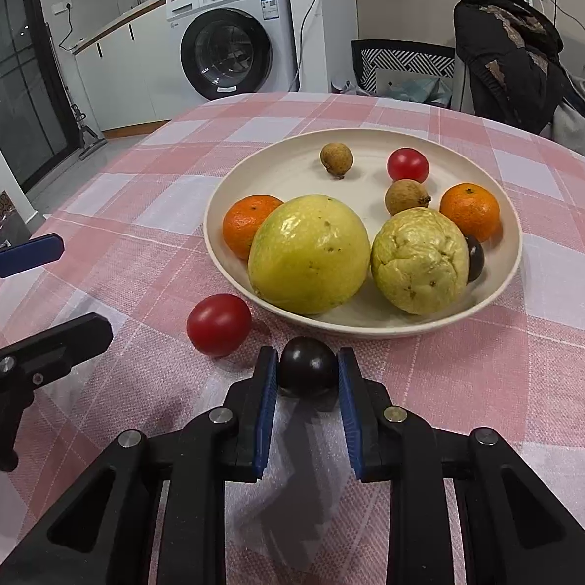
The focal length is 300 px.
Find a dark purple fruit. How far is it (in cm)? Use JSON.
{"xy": [309, 365], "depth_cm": 11.2}
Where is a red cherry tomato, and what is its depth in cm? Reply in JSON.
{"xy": [408, 162], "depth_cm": 19.6}
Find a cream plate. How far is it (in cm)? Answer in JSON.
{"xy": [287, 169], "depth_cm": 23.2}
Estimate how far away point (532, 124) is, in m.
0.583
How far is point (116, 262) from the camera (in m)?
0.199
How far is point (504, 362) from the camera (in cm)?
12.5
